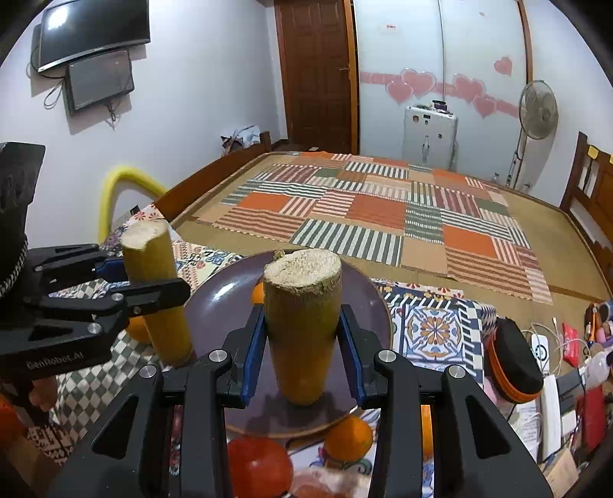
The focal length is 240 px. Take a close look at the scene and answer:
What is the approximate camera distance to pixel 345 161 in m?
1.075

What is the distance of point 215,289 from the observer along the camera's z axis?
241mm

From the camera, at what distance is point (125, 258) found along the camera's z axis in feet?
0.370

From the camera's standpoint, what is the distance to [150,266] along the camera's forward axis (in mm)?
118

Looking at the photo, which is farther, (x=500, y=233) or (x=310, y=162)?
(x=310, y=162)

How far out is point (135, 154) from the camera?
1047 millimetres

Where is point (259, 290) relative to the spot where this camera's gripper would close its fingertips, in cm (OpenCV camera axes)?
(-3.6, -0.5, 7.2)

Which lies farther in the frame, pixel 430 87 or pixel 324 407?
pixel 430 87

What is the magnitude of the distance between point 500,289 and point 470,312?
38.7cm

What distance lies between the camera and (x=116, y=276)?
0.428ft

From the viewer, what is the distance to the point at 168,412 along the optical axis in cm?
6.0

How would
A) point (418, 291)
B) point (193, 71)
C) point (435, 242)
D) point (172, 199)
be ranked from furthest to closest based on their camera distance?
1. point (193, 71)
2. point (172, 199)
3. point (435, 242)
4. point (418, 291)

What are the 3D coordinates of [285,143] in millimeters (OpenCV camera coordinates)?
(-173, -1375, 2707)

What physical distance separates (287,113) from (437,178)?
216.1 cm

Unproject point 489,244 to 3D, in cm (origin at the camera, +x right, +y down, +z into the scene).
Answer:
(57.8, -3.1, 55.3)

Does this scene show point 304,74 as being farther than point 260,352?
Yes

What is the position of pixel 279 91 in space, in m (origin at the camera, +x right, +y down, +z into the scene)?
(-0.239, -1.895, 2.281)

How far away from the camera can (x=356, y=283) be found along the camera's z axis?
0.227m

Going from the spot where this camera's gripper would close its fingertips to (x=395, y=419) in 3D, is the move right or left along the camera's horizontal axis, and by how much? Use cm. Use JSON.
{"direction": "right", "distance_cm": 2.5}

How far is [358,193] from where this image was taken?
813 mm

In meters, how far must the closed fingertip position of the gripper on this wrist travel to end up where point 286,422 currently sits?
0.078

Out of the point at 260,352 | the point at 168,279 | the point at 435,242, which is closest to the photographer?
the point at 260,352

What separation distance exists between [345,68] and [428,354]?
264.9cm

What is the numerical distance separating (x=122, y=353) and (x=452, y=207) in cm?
95.6

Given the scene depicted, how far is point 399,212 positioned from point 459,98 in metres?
1.485

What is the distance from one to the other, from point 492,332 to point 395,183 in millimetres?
723

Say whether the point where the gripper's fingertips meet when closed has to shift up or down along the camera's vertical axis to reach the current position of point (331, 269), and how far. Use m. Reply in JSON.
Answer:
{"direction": "up", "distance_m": 0.030}
